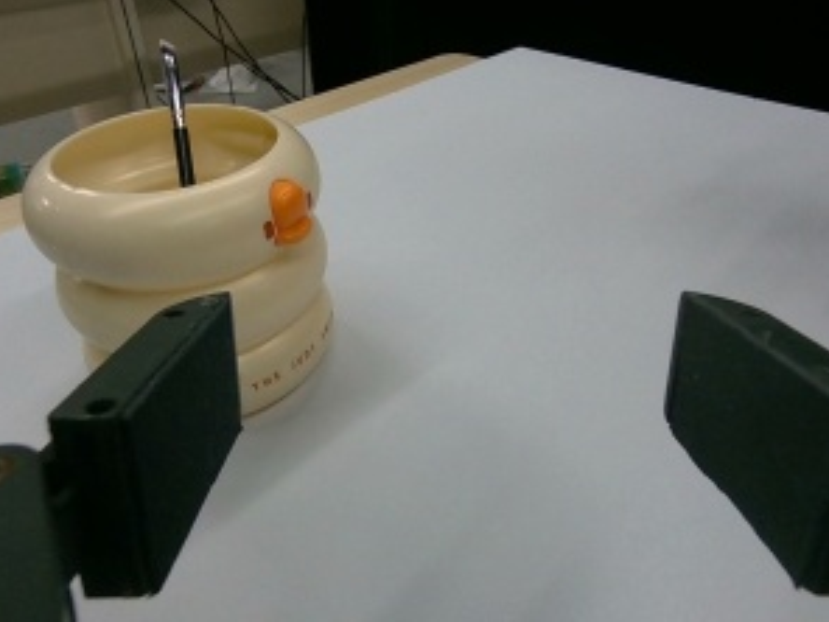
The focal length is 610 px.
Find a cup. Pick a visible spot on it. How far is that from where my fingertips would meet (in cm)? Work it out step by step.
Where the fingertips would meet: at (458, 326), depth ≈ 11.4 cm
Cup: at (183, 250), depth ≈ 18.8 cm
Forward = object depth − fingertip depth = 18.8 − 11.4 = 7.4 cm
Right of the fingertips ≈ -7.9 cm
Down from the fingertips ≈ -1.8 cm
Distance = √(forward² + right² + down²) = √(7.4² + (-7.9)² + (-1.8)²) = 11.0 cm
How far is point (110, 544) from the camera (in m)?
0.070
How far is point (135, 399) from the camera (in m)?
0.071
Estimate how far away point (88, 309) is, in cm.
20.7
